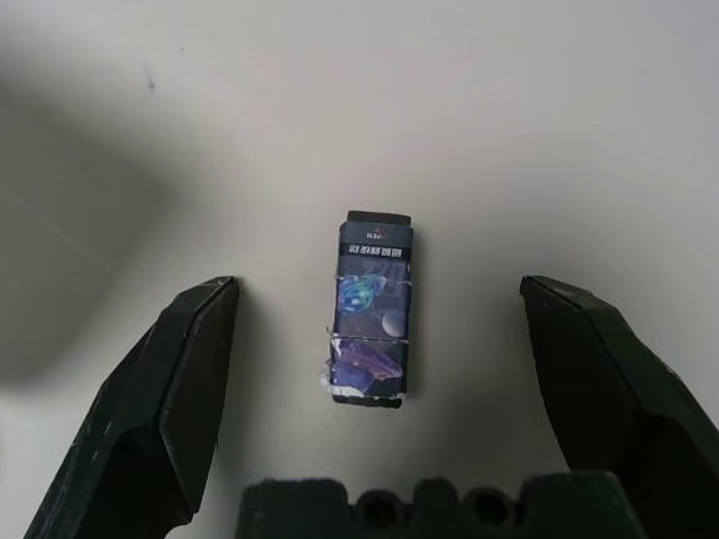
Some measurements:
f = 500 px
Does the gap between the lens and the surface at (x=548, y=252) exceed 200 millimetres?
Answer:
no
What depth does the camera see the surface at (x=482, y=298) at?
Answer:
120 millimetres
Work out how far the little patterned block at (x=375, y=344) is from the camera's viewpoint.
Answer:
106 millimetres
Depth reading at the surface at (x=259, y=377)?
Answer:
112 millimetres
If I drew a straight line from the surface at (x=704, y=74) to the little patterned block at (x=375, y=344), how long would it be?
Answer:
119 millimetres
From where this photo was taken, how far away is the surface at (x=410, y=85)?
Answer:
130 millimetres
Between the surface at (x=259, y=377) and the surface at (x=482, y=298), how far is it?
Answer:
56 millimetres
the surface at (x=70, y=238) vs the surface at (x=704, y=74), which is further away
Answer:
the surface at (x=704, y=74)
